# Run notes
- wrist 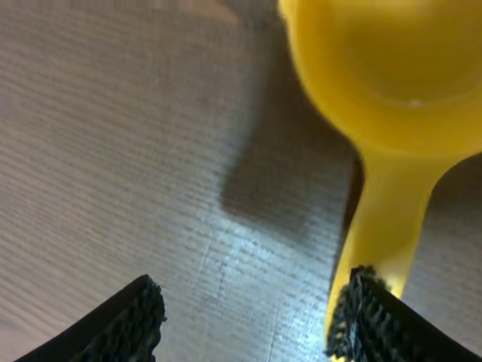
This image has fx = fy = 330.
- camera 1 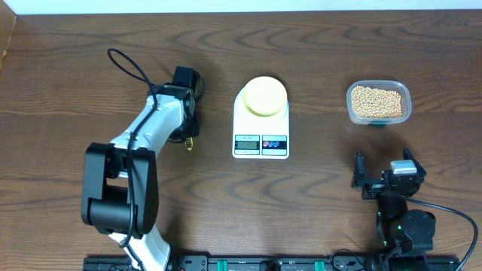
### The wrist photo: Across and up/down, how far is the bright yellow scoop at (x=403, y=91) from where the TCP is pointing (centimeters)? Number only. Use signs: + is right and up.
+4.5, +5.4

